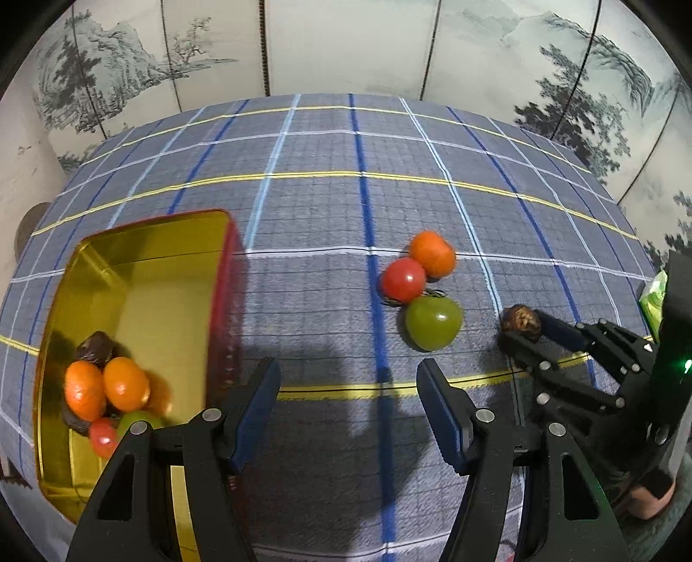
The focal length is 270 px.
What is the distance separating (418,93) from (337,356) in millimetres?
877

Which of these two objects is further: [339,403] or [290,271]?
[290,271]

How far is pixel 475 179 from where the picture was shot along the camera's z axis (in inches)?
11.30

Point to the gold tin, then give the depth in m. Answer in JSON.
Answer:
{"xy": [130, 242], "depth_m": 0.171}

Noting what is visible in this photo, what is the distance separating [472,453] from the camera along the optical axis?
0.200 feet

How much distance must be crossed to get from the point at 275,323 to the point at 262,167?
0.195m

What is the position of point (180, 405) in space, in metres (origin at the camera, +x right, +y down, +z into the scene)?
(-0.112, 0.076, 0.141)

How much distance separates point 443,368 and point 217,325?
0.144m

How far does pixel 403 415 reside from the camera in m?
0.151

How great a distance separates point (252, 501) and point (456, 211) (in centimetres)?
30.0

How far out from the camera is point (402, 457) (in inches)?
5.38

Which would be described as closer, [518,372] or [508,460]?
[508,460]

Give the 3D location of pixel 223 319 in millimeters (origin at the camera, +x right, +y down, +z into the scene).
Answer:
(-69, 15, 137)

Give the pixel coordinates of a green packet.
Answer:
[653, 298]

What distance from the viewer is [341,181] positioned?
0.260m

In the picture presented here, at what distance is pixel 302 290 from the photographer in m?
0.192

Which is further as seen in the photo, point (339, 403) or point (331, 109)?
point (331, 109)

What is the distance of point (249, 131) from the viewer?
1.062ft

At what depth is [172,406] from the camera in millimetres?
140
